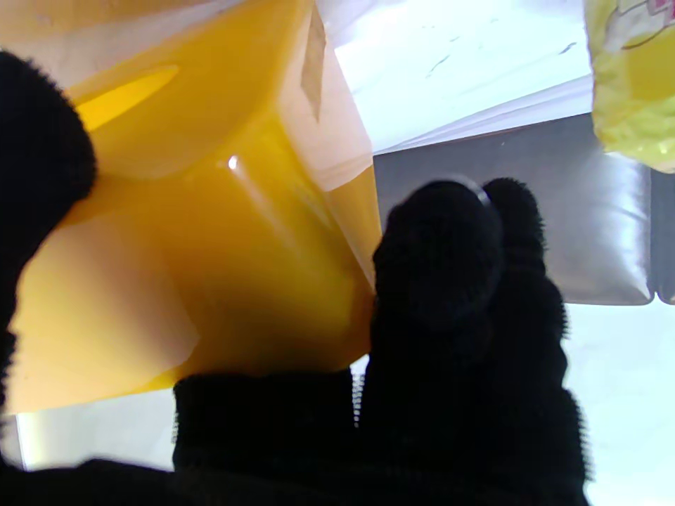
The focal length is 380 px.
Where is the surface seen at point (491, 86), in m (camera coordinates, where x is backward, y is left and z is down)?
(-0.266, -0.103, -0.111)

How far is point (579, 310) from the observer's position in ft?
1.350

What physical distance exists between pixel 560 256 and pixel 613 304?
0.068m

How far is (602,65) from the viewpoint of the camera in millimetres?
131

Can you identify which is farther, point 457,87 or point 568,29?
point 457,87

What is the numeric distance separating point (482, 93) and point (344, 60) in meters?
0.129

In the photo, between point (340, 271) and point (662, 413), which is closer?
point (340, 271)

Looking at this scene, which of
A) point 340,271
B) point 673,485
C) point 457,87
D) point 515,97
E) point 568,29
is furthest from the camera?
point 673,485

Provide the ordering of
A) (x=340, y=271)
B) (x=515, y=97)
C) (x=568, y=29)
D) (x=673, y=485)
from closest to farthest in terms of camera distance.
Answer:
(x=340, y=271)
(x=568, y=29)
(x=515, y=97)
(x=673, y=485)

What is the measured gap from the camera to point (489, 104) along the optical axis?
30.8 cm

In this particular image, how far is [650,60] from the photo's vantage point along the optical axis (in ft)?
0.381

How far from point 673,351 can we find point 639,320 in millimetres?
40

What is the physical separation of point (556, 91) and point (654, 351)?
0.279m

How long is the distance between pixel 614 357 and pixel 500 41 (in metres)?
0.356

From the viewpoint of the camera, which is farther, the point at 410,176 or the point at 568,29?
the point at 410,176

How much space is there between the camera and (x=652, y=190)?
381 millimetres

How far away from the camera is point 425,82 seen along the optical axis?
0.790 feet

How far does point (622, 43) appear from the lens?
12.2 centimetres

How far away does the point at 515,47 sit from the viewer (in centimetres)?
20.7

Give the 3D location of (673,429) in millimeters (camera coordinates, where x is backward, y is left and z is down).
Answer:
(-388, -328, 173)

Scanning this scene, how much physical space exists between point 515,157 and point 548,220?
74mm

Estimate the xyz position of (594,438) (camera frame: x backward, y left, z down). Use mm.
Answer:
(-411, -267, 193)

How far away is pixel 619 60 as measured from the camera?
4.90 inches
